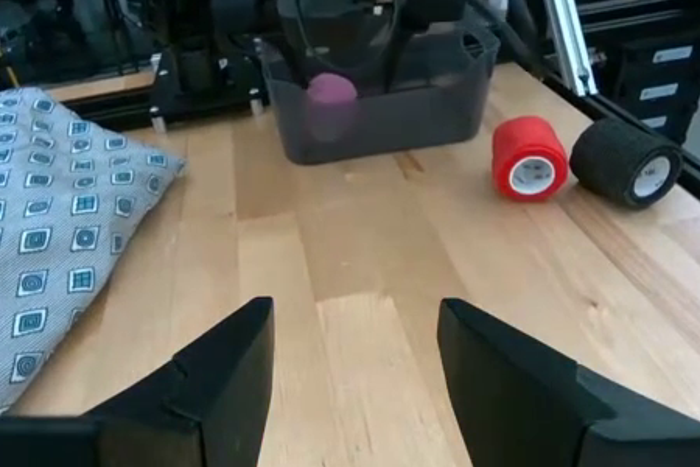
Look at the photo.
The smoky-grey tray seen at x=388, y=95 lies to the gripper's right.
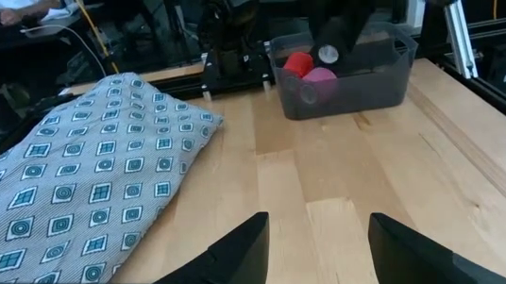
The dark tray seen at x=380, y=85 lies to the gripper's right.
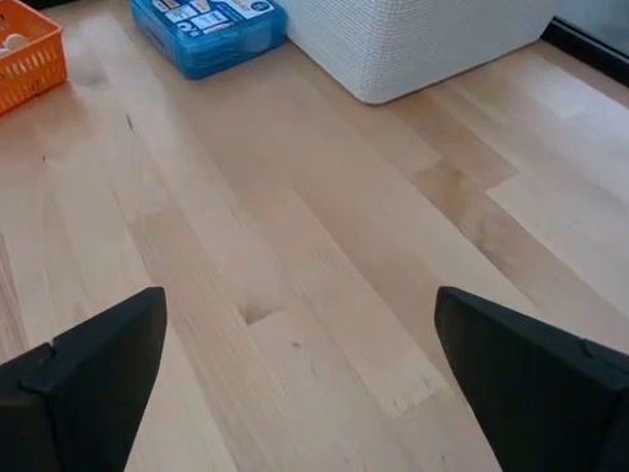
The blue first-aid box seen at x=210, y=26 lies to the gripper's left.
